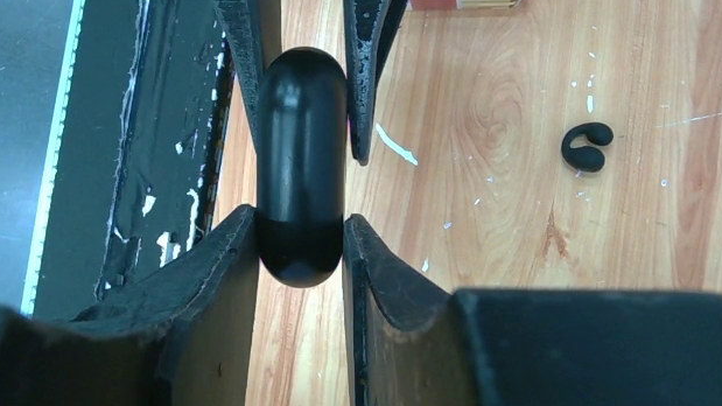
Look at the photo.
Estimate the camera's range to the black oval pod at (302, 82). 131mm
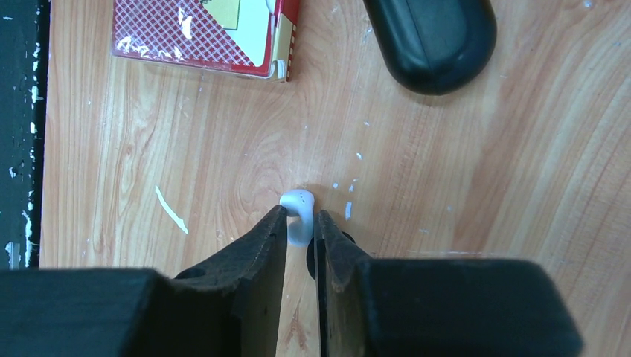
Estimate the camera's range to the white earbud at (296, 200). 153mm
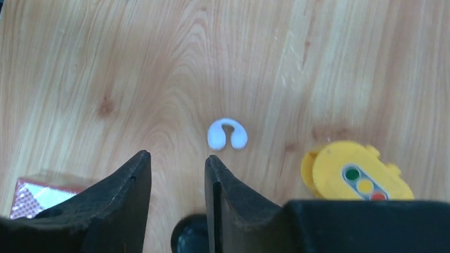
Estimate the camera's range to the white earbud at (217, 135). 211mm
